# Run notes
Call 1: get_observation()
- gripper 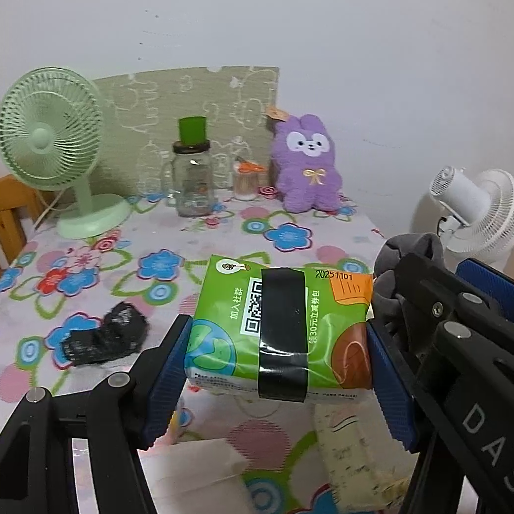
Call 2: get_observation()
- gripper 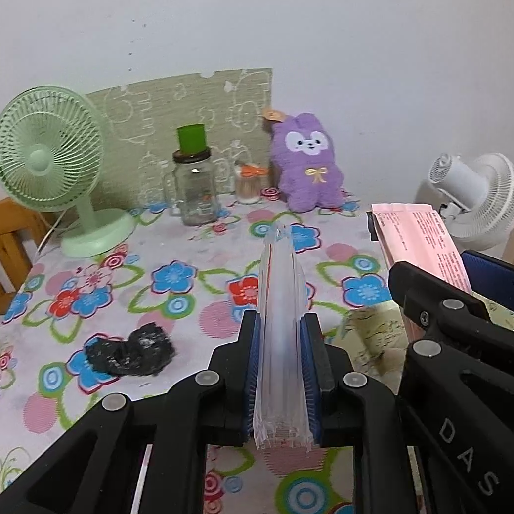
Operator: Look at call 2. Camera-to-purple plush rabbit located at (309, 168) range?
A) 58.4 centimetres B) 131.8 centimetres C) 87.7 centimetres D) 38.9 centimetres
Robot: A
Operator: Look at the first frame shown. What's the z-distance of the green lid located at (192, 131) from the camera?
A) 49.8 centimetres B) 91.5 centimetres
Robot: A
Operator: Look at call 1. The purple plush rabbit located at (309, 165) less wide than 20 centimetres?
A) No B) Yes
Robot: B
